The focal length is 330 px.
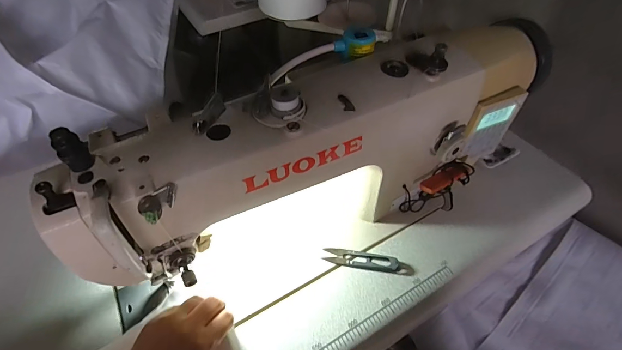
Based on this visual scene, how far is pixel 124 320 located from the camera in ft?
1.304

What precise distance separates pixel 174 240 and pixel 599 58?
3.360ft

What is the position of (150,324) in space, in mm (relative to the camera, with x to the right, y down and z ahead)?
(-162, 150, 328)

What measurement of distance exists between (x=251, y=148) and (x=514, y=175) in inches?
18.24

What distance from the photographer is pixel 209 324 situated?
1.097ft

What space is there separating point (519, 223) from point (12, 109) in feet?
3.458

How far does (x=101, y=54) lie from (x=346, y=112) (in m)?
0.799

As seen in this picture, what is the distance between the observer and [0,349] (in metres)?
0.379

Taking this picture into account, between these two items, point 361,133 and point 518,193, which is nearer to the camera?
point 361,133

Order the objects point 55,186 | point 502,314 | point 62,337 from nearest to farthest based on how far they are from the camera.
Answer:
1. point 55,186
2. point 62,337
3. point 502,314

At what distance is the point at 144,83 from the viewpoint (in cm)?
91.1

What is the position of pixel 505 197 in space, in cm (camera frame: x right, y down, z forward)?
(30.3, 3.5, 50.9)

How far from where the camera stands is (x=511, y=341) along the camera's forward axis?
0.571 metres

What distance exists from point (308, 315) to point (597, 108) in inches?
34.22

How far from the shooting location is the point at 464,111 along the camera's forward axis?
15.70 inches

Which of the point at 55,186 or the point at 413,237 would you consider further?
the point at 413,237

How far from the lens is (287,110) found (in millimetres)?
297

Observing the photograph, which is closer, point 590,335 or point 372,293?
point 372,293

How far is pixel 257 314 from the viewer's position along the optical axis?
15.96 inches

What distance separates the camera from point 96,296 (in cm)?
41.3

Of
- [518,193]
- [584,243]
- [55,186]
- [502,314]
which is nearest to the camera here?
[55,186]

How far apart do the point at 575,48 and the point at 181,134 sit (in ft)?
3.331

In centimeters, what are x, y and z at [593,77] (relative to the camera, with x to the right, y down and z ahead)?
(69.8, -24.0, 80.6)
